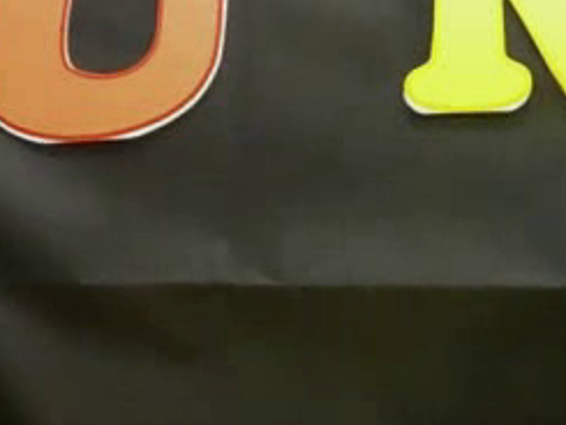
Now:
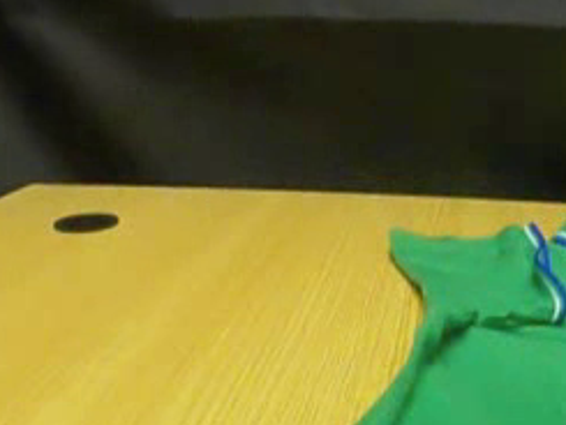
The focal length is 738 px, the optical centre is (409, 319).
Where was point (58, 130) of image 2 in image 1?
out of view
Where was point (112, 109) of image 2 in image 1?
[24, 383]
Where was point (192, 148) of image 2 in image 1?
[110, 422]
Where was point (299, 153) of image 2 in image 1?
out of view
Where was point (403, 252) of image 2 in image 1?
out of view
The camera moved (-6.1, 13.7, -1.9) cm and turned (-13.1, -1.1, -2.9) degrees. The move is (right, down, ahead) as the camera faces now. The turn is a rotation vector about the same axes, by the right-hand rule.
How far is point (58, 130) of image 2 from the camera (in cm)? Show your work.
Match in image 1: out of view, so can't triangulate
Depth by eye ~ 69.5 cm
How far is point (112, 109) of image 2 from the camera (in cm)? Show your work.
Match in image 1: (24, 383)
Lens distortion: too large to triangulate
Depth by eye ~ 68.4 cm
